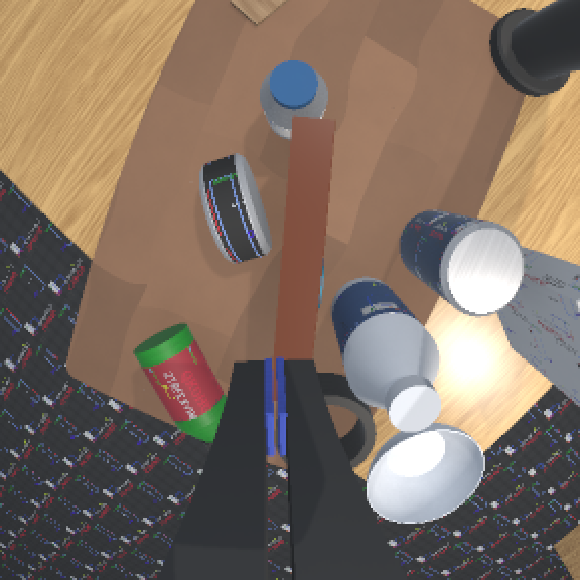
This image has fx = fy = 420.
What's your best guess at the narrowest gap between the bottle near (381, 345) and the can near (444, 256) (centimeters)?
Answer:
2.4
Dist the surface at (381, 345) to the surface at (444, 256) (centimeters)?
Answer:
7.2
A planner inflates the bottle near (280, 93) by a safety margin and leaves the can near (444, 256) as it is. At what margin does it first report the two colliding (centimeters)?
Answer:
11.7
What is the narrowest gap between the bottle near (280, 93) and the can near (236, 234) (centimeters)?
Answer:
3.4
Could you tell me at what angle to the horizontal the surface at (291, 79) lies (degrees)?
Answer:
0
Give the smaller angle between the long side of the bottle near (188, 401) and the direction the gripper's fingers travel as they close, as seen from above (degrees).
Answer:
67
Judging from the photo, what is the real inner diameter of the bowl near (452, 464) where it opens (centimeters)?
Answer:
12.6
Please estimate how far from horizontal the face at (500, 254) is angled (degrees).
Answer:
0
